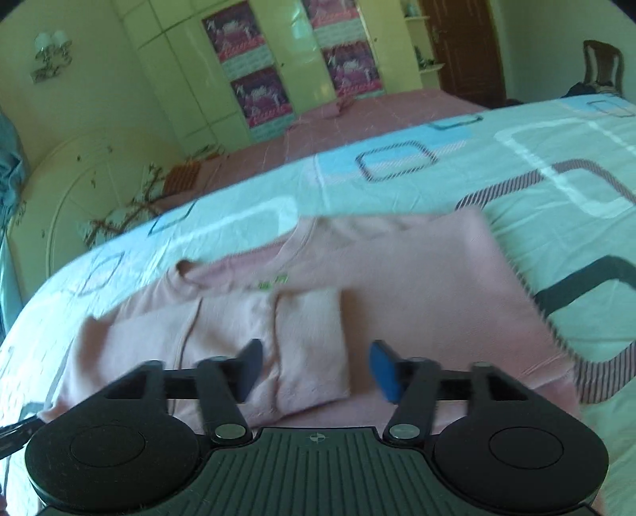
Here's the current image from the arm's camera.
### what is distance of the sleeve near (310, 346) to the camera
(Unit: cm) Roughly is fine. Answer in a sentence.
The sleeve near (310, 346) lies at roughly 20 centimeters from the camera.

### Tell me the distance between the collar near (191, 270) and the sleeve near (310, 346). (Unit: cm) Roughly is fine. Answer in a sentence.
The distance of the collar near (191, 270) from the sleeve near (310, 346) is about 21 centimeters.

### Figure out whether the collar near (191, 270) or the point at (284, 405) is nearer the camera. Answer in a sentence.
Between the point at (284, 405) and the collar near (191, 270), the one that comes first in depth is the point at (284, 405).

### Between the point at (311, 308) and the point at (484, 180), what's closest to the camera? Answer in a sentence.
Between the point at (311, 308) and the point at (484, 180), the one closer to the camera is the point at (311, 308).

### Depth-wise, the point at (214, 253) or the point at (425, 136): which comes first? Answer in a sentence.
Between the point at (214, 253) and the point at (425, 136), the lens is nearest to the point at (214, 253).

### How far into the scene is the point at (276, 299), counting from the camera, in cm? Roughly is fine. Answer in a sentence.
The z-distance from the camera to the point at (276, 299) is 25 centimeters.

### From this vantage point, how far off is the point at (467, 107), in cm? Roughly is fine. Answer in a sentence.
Looking through the camera, the point at (467, 107) is about 105 centimeters away.

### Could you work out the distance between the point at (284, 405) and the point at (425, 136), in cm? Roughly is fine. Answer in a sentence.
The 3D distance between the point at (284, 405) and the point at (425, 136) comes to 45 centimeters.

